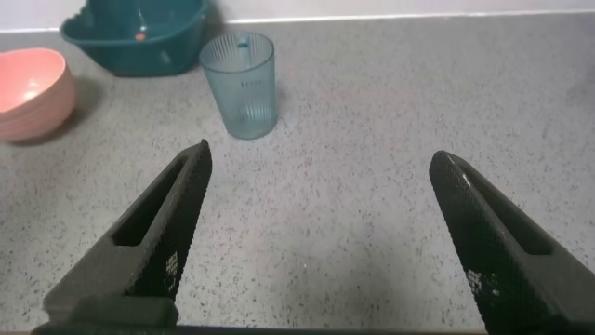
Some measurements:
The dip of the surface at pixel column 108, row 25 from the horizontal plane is 70°.
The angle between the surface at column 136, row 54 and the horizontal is 70°.
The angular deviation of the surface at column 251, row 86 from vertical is 2°.
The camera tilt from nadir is 39°.
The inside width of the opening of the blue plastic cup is 80 millimetres.
